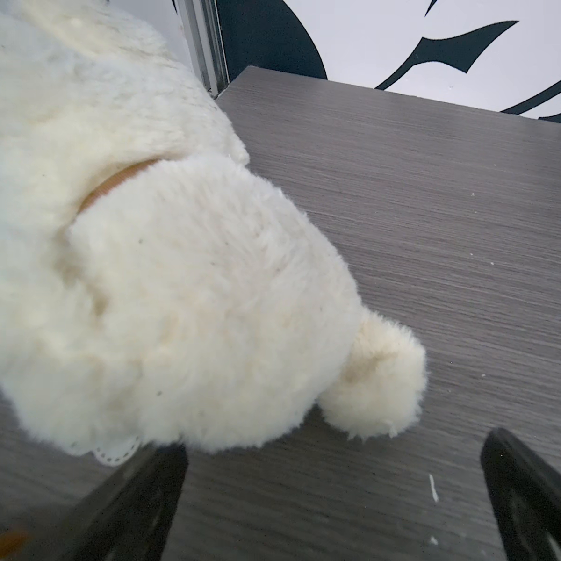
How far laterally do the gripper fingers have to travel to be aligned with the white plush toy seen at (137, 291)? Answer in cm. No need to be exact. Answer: Left: 5 cm.
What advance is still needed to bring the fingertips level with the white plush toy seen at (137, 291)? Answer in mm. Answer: 10 mm.
